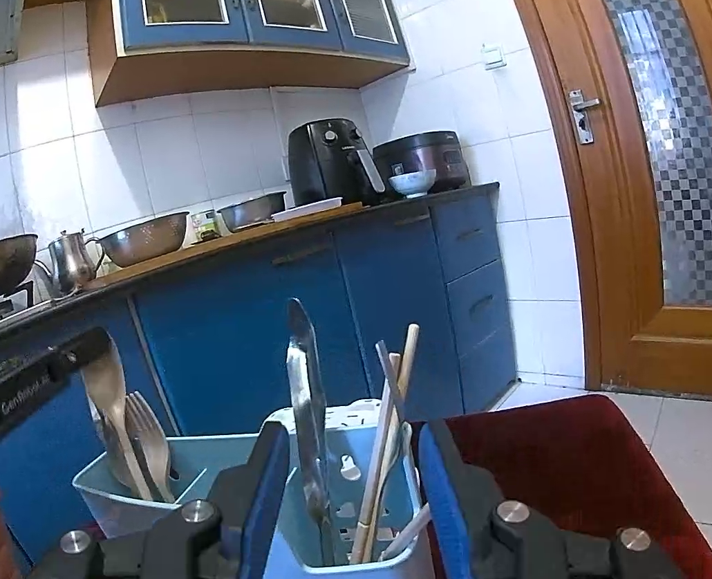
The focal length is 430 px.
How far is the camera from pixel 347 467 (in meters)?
0.206

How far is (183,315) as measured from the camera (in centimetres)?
71.4

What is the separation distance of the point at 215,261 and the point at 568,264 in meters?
1.180

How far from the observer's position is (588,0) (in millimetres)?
990

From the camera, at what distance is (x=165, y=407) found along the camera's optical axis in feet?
2.232

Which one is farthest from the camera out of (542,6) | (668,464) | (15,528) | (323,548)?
(542,6)

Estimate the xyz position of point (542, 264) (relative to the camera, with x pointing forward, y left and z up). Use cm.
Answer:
(143.7, -67.9, 9.9)

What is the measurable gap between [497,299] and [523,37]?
0.965m

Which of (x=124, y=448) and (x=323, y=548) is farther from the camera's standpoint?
(x=124, y=448)

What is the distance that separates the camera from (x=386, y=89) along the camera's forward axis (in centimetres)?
166.6

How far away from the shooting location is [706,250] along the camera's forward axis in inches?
39.02

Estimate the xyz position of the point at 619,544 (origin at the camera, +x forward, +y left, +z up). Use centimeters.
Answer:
(6.1, -5.3, -5.0)

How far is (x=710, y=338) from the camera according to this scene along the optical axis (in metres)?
1.026

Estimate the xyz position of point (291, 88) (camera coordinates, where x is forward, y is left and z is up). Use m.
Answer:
(1.508, 0.247, 0.784)

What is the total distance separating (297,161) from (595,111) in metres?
0.978

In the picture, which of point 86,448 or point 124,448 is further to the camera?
point 86,448

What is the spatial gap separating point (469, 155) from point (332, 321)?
3.082 ft

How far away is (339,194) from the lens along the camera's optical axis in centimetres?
122.9

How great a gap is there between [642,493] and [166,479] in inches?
13.59

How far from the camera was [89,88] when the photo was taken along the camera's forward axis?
0.992 meters

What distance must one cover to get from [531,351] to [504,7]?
1317mm

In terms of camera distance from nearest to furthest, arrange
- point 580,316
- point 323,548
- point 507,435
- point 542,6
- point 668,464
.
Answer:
point 323,548 < point 507,435 < point 668,464 < point 542,6 < point 580,316

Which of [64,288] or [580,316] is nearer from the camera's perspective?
[64,288]
